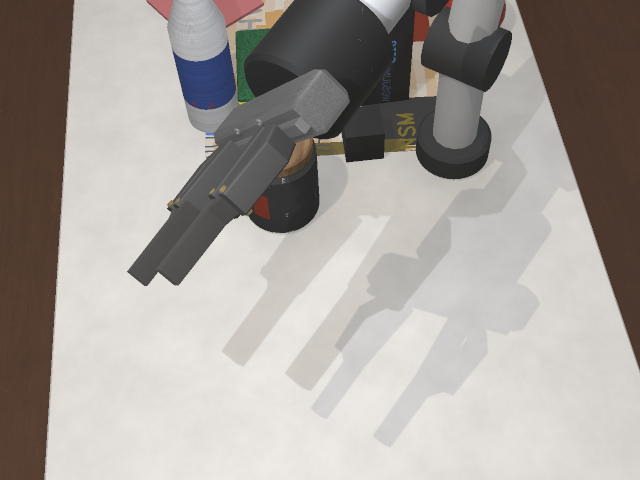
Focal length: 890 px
Query: With the cube at <364, 135> as zero, what's the depth of the spot at pixel <547, 39>?
Result: about 127.8 cm
Query: How far back from the lens is the spot at pixel <467, 148>?
Result: about 94.8 cm
Query: Work out how much farther the spot at pixel <223, 0> lies from the camera than the spot at pixel <464, 37> does.
Result: about 30.7 cm
Query: What's the 3D distance the cube at <364, 135> to the spot at pixel <216, 125>?
Result: about 17.5 cm
Query: Tell me the distance between the camera and the spot at pixel <16, 63>.
Result: about 224.9 cm
Query: Report the depth value at the spot at pixel <597, 358>.
Result: about 84.8 cm
